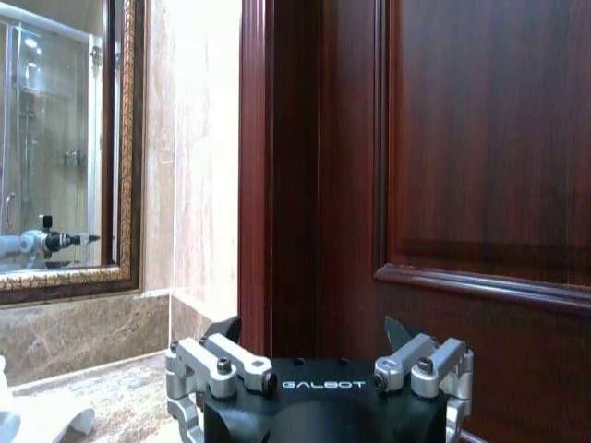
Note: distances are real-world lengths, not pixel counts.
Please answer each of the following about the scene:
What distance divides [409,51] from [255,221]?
11.44 inches

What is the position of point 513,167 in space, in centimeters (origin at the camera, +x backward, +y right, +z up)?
(-31.0, 22.5, 4.6)

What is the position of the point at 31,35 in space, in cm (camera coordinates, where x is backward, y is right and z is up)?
(-186.6, -163.7, 88.1)

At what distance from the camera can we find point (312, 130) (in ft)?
1.726

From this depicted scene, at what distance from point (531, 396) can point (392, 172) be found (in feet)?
0.798

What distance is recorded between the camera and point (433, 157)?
0.375 m

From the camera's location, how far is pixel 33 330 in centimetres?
62.8

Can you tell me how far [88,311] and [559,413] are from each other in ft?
2.729

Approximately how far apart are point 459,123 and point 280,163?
0.845 ft

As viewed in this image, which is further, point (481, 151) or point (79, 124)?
point (79, 124)

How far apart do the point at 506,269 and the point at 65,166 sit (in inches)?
91.14

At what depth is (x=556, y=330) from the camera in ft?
0.925

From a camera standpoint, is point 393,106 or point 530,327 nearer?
point 530,327

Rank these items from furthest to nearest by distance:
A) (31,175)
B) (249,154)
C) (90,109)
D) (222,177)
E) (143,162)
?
(90,109) → (31,175) → (143,162) → (222,177) → (249,154)

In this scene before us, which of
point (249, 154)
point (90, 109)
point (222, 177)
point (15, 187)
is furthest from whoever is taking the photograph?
point (90, 109)

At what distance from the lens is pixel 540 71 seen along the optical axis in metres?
0.294

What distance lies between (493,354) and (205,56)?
69.8 centimetres

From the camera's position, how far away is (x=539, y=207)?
29.4 centimetres

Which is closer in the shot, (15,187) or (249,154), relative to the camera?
(249,154)

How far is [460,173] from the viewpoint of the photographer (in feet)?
1.152

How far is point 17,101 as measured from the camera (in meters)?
1.843

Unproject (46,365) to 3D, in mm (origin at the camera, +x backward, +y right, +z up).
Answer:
(-641, -534, -223)

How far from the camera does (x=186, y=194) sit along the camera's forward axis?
765mm
